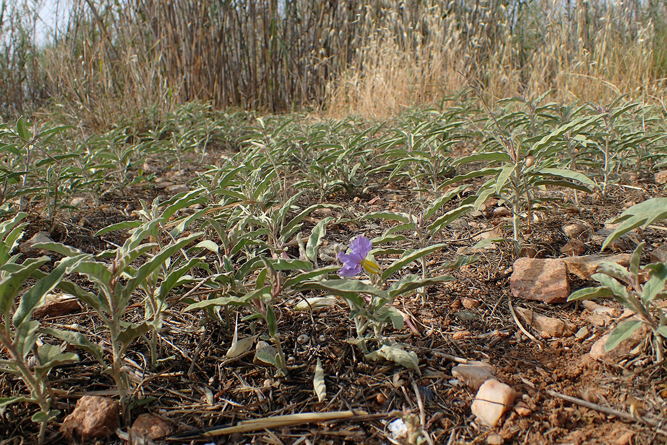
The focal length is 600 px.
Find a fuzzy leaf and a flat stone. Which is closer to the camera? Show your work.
Fuzzy leaf: pixel (319, 382), depth ≈ 37.3 cm
Flat stone: pixel (593, 264), depth ≈ 46.6 cm
Depths: 37.3 < 46.6
Closer: fuzzy leaf
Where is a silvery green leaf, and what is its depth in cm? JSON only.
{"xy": [77, 342], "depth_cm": 35.8}
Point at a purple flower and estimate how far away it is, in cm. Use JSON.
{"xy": [357, 258], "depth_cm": 37.3}
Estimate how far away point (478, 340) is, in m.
0.42
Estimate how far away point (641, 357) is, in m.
0.37
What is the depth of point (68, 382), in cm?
38.4
